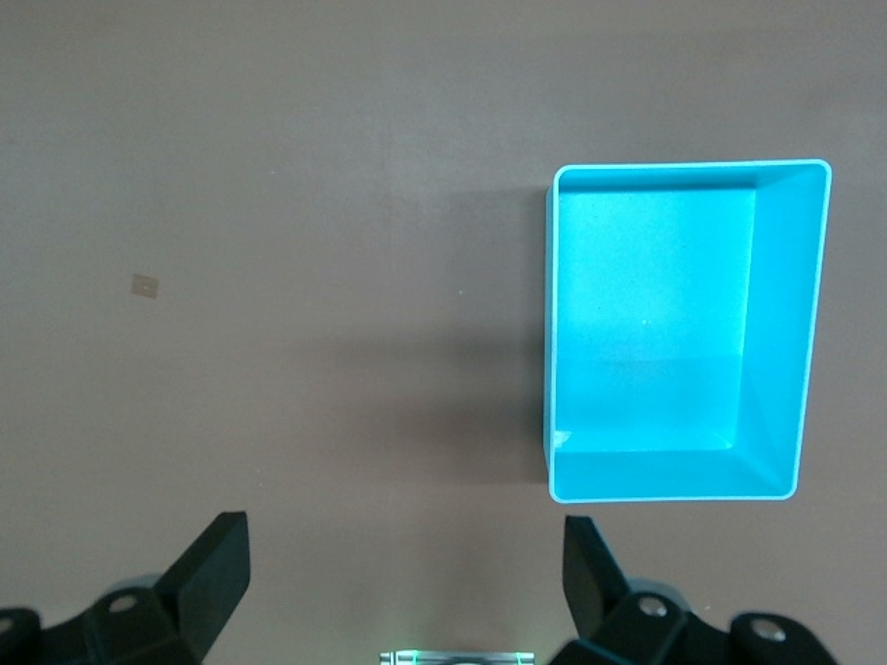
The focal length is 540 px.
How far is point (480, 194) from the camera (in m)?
0.56
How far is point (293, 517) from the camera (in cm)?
64.1
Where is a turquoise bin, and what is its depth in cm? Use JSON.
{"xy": [685, 266], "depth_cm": 57.5}
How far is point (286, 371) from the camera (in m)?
0.61
